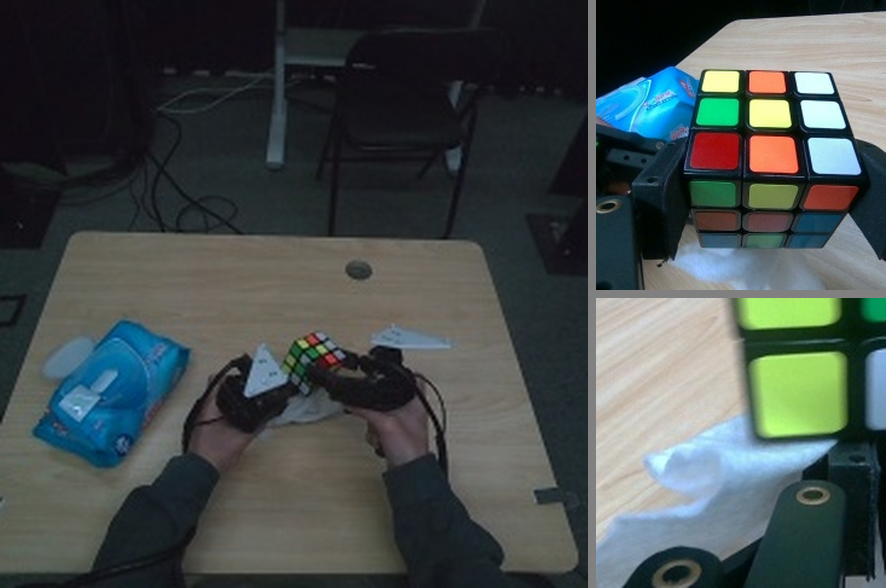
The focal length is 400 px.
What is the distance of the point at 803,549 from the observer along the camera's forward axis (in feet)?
0.222

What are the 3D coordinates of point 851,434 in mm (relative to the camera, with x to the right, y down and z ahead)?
(17, -1, 61)

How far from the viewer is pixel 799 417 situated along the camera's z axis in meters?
0.060

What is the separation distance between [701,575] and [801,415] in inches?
1.20

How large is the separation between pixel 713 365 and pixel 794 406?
0.640ft

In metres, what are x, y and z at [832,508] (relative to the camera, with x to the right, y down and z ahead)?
(0.018, 0.013, 0.077)

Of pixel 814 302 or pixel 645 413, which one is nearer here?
pixel 814 302

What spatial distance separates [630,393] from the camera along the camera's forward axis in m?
0.251

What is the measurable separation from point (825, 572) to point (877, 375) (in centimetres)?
3.1

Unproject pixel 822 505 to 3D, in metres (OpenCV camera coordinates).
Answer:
(0.016, 0.012, 0.079)

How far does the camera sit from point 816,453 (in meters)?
0.101

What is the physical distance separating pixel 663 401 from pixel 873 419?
0.629 ft

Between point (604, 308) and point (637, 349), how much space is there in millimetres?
68

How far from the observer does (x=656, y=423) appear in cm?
22.9

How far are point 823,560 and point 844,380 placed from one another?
0.029m

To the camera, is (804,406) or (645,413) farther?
(645,413)

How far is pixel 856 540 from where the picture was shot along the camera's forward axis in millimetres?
89

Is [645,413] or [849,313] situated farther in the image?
[645,413]

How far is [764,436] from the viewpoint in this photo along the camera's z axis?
0.206 ft

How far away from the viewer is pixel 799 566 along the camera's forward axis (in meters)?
0.064

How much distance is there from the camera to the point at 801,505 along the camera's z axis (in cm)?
8.0
